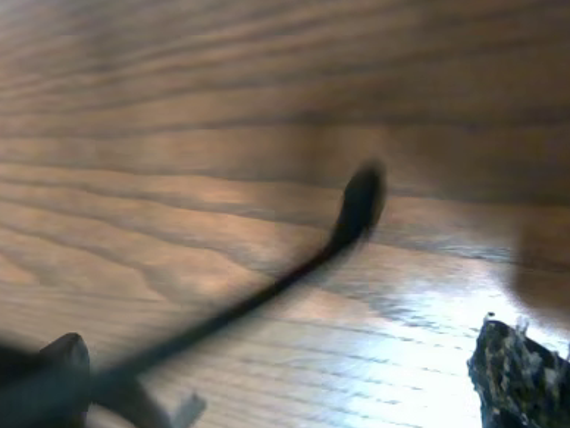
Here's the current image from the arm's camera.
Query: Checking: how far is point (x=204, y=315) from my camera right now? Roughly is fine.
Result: About 169 mm.
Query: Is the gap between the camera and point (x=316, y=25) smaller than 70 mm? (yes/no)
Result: No.
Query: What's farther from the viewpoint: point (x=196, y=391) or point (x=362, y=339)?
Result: Point (x=196, y=391).
